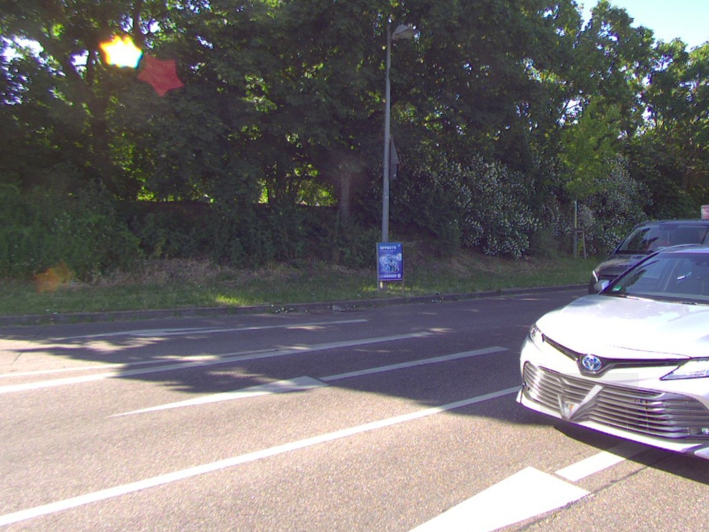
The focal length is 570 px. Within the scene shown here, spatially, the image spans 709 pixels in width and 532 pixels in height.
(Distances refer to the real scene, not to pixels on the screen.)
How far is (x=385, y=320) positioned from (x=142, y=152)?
33.0ft

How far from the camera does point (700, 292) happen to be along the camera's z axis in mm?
4637

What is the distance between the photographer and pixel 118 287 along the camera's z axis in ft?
40.6

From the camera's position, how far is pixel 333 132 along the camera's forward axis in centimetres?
1395

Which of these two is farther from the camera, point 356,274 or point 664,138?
point 664,138

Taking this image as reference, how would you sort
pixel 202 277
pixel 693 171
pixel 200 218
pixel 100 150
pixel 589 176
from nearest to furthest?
1. pixel 202 277
2. pixel 200 218
3. pixel 100 150
4. pixel 589 176
5. pixel 693 171

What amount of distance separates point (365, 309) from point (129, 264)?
220 inches

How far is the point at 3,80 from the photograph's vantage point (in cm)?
1560

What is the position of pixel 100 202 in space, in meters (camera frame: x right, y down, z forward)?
(-6.02, -1.47, 13.93)

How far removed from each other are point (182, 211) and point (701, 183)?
27337 mm

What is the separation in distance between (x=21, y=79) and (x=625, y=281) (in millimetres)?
11791

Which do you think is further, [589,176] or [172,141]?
[589,176]

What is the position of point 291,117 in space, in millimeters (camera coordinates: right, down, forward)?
(-1518, -3504, 13872)

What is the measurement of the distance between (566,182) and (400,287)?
11.8 meters

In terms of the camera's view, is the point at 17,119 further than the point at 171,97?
Yes

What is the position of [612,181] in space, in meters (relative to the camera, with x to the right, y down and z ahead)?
(10.00, -3.13, 21.09)

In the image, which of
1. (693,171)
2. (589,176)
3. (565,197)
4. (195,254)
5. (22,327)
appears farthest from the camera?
(693,171)

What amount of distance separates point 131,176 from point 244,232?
5012 millimetres

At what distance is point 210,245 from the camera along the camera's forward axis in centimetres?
1495

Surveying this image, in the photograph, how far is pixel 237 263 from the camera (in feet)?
47.6

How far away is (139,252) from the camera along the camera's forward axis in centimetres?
1386

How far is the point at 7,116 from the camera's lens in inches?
618

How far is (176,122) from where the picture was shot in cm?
1187
